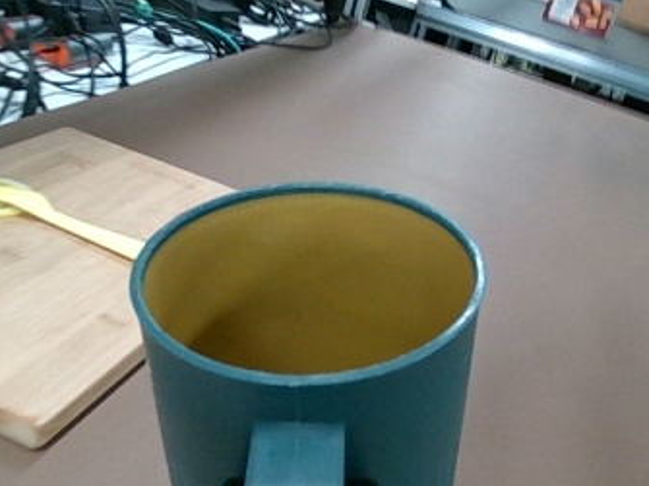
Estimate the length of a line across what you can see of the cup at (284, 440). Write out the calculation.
Actual size ≈ 6.4 cm
Opposite edges: (169, 465), (463, 402)
Apparent size = sqrt((463 - 169)^2 + (465 - 402)^2) = 301 px
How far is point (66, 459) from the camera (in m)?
0.375
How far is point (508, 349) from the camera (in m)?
0.580
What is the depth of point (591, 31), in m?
2.483
